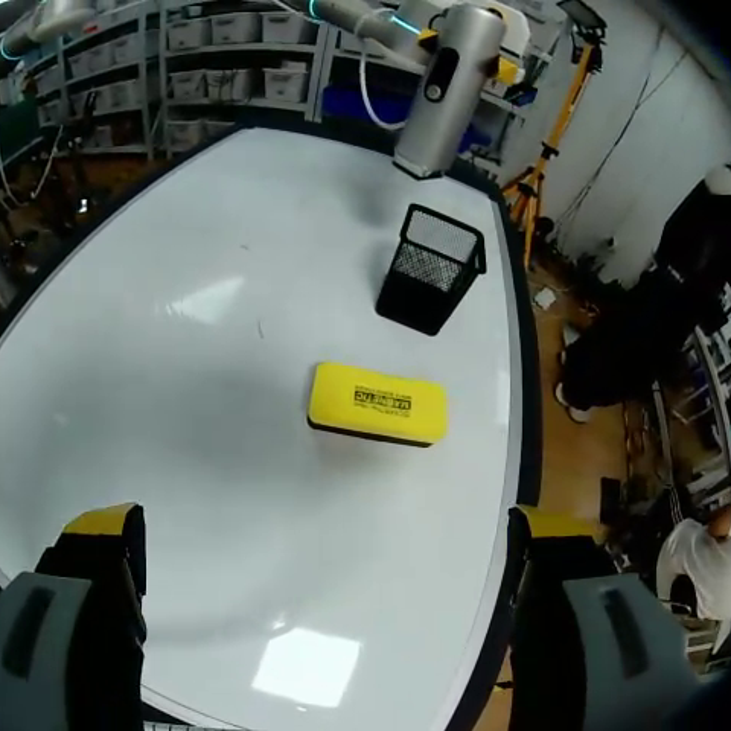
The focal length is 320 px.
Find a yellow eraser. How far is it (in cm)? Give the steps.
Location: (357, 402)
Opposite edges: (373, 438), (385, 375)
Apparent size = √((385 - 373)² + (438 - 375)²) = 64 px
Real size ≈ 5.1 cm
Distance = focal length × real size / apparent size = 320 × 5.1 / 64 = 25.5 cm
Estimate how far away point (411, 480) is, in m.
0.242
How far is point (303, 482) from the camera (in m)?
0.231
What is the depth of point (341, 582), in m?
0.196
